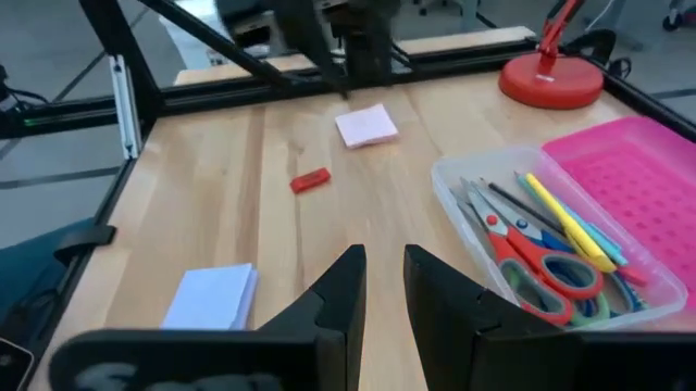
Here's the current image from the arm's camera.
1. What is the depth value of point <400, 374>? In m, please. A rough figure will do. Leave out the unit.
0.27
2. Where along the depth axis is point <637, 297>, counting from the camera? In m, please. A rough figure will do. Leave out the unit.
0.29
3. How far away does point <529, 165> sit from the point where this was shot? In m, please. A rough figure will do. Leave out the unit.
0.41
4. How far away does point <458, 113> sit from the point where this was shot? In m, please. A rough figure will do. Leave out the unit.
0.53
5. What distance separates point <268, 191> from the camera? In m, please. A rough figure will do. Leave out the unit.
0.43
